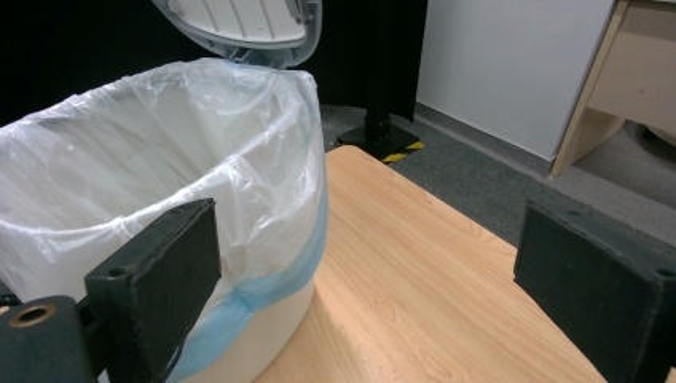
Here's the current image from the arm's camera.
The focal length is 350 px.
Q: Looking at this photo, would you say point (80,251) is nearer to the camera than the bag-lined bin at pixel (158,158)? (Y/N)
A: Y
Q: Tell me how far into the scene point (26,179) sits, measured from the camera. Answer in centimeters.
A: 24.4 centimeters
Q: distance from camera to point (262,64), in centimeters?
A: 30.0 centimeters
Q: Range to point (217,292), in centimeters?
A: 21.7 centimeters
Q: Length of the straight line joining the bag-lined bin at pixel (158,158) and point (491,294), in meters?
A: 0.386 meters
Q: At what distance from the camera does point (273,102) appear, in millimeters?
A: 282 millimeters
